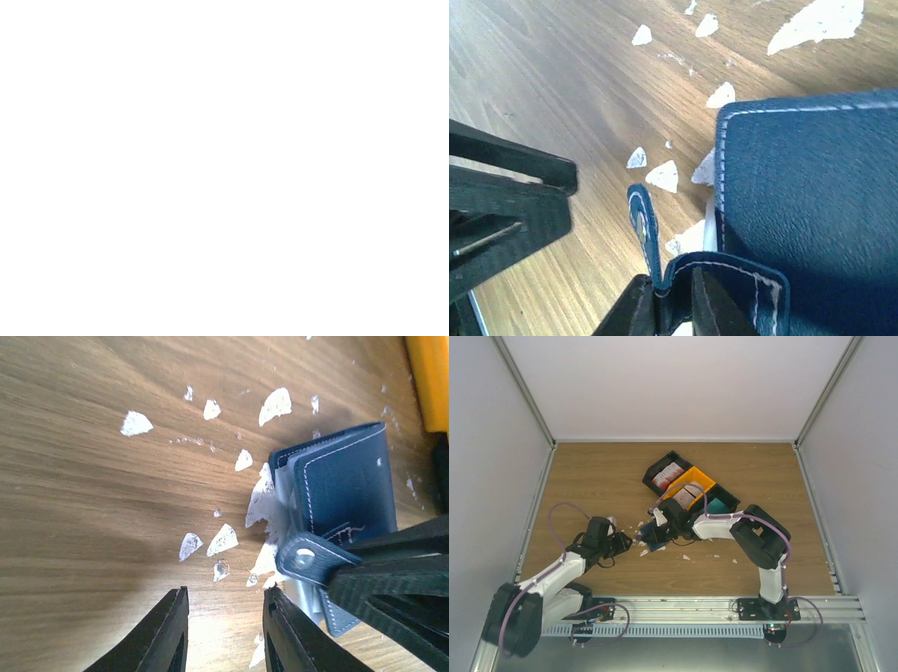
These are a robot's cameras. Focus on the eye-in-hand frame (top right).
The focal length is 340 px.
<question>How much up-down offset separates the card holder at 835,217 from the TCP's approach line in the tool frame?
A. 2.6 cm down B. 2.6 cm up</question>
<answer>B. 2.6 cm up</answer>
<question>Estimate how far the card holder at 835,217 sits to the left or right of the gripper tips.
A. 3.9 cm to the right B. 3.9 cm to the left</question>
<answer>A. 3.9 cm to the right</answer>
